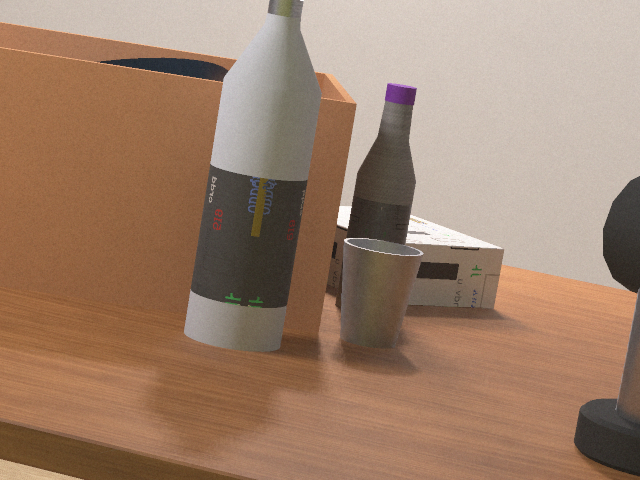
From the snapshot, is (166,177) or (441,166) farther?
(441,166)

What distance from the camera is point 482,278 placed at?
2.348 metres

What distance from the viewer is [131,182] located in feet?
6.703

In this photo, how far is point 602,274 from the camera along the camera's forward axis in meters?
5.608

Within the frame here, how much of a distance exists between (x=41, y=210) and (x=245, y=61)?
0.259m

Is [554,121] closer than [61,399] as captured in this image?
No

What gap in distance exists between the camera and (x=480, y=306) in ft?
7.727

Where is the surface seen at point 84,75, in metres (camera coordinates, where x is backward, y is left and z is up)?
(-2.023, 0.217, 0.151)

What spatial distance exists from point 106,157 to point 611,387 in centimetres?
51.6

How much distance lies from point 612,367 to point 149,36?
11.667 ft

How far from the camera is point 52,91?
2.024 m

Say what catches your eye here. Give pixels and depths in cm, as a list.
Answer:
- bottle (256, 189): 192.0 cm

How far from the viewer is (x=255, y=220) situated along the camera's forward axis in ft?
6.314

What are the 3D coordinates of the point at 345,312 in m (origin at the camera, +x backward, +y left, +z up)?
(-2.058, -0.024, -0.068)

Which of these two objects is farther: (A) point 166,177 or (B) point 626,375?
(A) point 166,177

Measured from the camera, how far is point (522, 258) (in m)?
5.611

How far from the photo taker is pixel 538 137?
556.4cm

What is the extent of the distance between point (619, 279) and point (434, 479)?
10.80 inches
